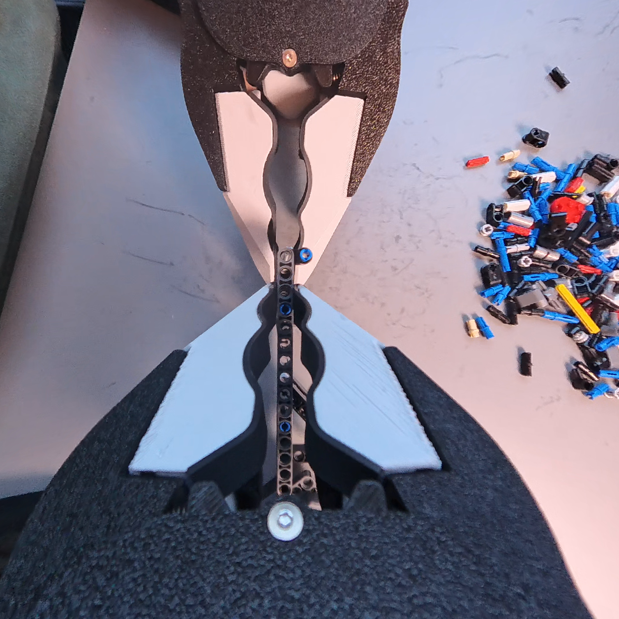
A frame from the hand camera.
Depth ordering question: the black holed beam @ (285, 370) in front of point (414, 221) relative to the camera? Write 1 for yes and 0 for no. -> 1
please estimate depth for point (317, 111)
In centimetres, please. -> 14.2 centimetres
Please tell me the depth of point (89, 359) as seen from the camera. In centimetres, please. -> 19.7 centimetres
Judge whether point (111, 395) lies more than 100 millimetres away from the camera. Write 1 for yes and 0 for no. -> 1
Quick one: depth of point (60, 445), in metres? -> 0.188 metres
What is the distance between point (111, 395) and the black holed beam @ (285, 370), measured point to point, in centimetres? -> 13.4 centimetres
